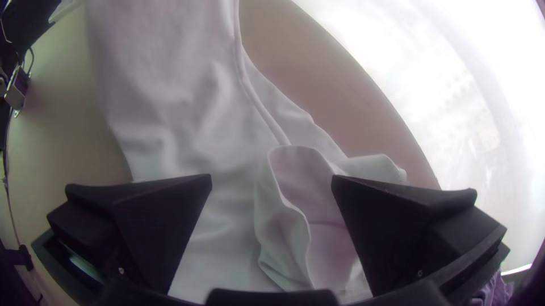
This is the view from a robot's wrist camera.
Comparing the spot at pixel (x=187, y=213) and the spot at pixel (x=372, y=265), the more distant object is the spot at pixel (x=187, y=213).
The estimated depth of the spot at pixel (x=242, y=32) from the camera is 285mm.
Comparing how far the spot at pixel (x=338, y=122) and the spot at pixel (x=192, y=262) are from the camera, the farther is the spot at pixel (x=338, y=122).
